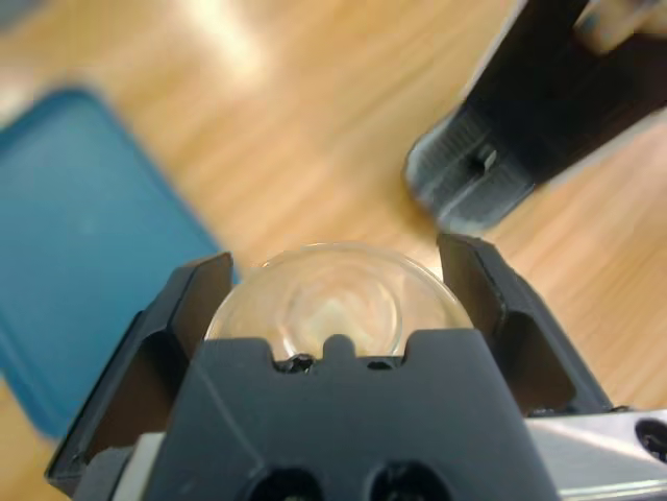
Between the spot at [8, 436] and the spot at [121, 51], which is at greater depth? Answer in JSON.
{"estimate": "spot at [121, 51]"}

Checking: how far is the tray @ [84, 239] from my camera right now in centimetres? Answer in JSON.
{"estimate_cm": 23.2}

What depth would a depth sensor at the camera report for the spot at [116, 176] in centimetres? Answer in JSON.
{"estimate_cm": 24.0}

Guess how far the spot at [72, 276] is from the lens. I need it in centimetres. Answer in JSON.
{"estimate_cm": 22.8}

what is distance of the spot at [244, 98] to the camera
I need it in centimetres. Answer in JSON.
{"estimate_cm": 25.5}

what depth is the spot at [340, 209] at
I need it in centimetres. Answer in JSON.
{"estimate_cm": 24.5}

